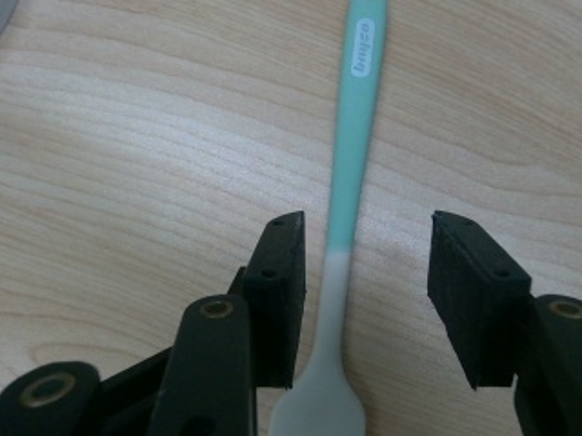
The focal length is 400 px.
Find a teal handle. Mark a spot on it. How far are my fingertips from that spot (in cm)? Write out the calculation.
Where the fingertips would meet: pixel (367, 240), depth ≈ 11.2 cm
Teal handle: pixel (361, 51), depth ≈ 15.0 cm
Ahead = object depth − fingertip depth = 15.0 − 11.2 = 3.8 cm
Right of the fingertips ≈ 0.1 cm
Down from the fingertips ≈ -7.0 cm
Straight-line distance = √(ahead² + right² + down²) = √(3.8² + 0.1² + (-7.0)²) = 8.0 cm
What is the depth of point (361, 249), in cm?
14.5
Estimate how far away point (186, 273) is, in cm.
14.3
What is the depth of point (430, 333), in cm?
14.0
